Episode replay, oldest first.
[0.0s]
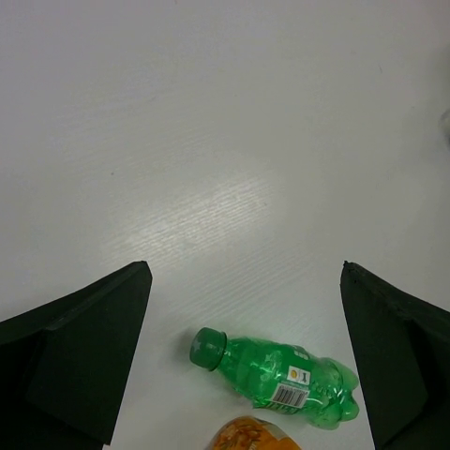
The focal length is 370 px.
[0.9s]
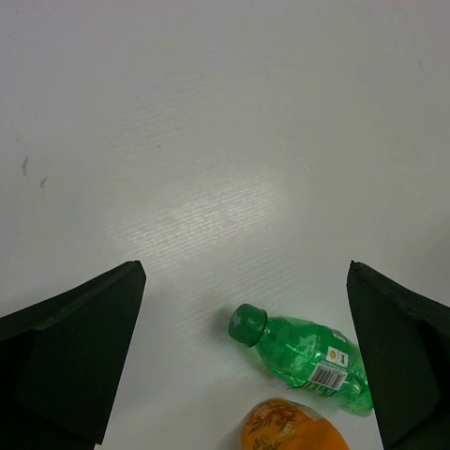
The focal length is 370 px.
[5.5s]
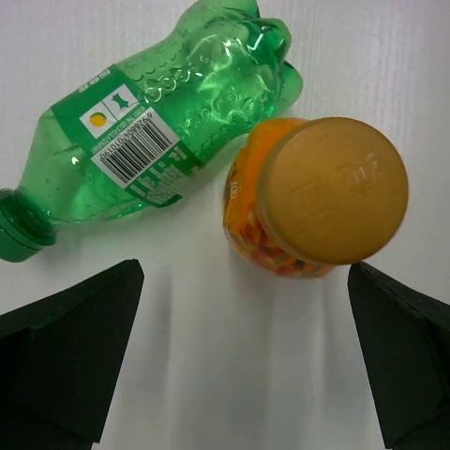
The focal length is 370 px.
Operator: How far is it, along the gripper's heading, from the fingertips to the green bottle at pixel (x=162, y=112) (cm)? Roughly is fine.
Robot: The green bottle at pixel (x=162, y=112): 4 centimeters.
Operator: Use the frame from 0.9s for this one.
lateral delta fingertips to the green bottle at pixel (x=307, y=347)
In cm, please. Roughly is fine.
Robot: Looks like 5 centimeters to the right.
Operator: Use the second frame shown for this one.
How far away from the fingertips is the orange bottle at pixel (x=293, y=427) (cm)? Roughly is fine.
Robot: 19 centimeters away.
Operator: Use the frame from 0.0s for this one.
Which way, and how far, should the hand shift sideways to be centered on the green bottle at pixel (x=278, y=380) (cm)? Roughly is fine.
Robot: Roughly 2 centimeters to the right for the green bottle at pixel (x=278, y=380).
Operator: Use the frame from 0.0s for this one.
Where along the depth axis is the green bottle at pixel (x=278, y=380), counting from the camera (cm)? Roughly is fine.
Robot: Looks like 29 centimeters.
